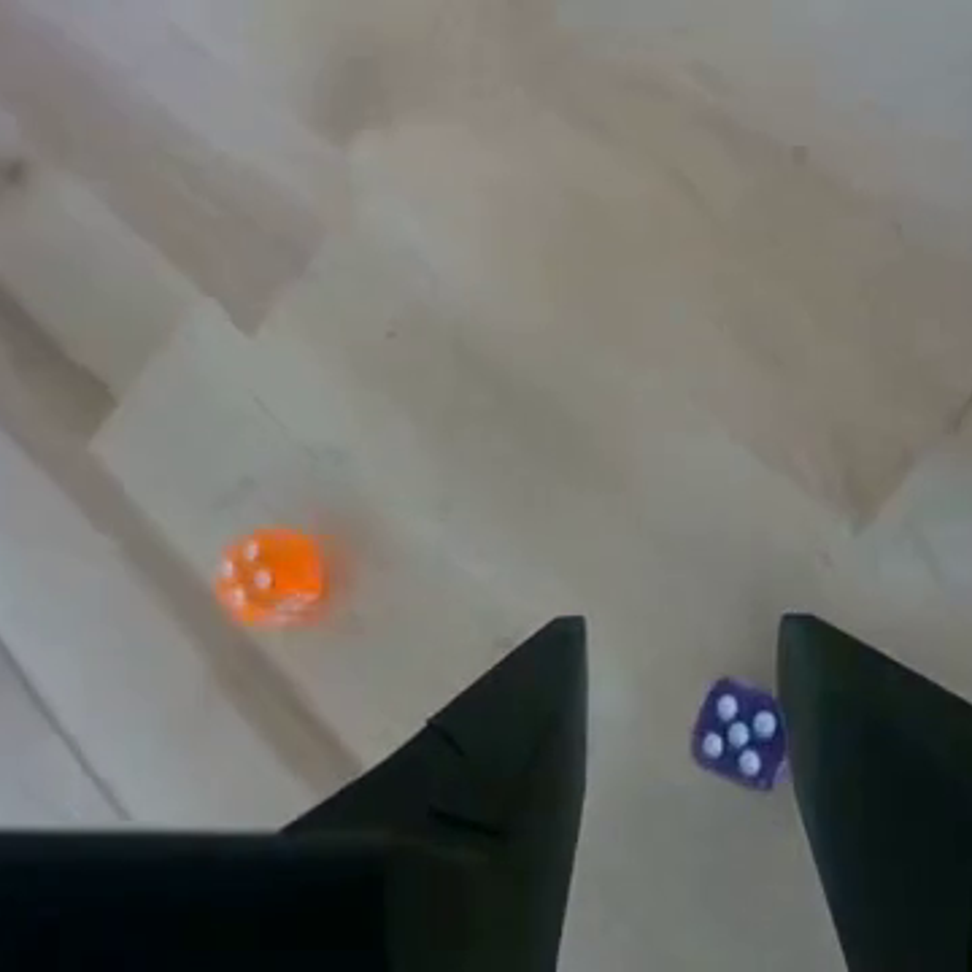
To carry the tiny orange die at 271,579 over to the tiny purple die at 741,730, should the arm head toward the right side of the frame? yes
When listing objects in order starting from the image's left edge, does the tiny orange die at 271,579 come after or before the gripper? before
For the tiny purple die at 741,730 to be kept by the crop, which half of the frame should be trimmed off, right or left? left
